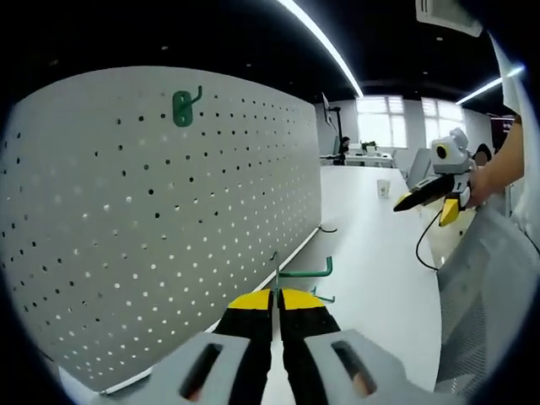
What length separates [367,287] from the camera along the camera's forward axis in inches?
11.13

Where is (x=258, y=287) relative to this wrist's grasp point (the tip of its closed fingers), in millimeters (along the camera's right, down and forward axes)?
(-25, 108, 198)

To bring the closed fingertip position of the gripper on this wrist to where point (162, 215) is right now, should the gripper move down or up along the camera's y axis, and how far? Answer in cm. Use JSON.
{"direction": "up", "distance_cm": 4.1}

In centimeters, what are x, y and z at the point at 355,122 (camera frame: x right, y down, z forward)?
(258.1, -260.3, 469.0)

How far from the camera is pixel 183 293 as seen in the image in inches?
7.44

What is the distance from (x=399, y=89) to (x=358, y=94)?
1461mm

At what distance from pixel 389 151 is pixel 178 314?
605.4cm

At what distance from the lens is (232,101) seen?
0.22 meters

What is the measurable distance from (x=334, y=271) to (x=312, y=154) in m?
0.30

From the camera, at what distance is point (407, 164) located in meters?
4.35

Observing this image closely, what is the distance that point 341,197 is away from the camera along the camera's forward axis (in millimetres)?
822

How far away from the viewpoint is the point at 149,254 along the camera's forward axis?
0.502ft

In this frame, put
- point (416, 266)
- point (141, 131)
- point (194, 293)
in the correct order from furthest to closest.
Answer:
point (416, 266), point (194, 293), point (141, 131)

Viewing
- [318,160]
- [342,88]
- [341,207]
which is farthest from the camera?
[342,88]

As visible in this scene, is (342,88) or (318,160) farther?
(342,88)

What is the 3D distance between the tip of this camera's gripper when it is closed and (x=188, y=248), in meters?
0.12

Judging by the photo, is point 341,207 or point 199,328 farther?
point 341,207

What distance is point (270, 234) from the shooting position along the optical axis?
13.10 inches

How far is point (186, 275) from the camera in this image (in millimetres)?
194

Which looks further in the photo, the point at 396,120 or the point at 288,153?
the point at 396,120

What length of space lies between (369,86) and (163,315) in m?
5.98

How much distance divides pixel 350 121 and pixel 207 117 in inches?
227.72

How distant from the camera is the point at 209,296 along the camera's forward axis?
22.5 centimetres

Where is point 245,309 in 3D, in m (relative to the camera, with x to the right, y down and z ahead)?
(-0.014, 0.053, 0.080)

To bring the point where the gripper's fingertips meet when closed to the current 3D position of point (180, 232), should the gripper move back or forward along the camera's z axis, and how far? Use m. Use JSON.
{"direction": "forward", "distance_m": 0.061}

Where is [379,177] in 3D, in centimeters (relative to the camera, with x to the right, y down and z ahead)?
(81.7, -22.0, 118.2)

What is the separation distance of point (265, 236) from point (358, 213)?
44.6cm
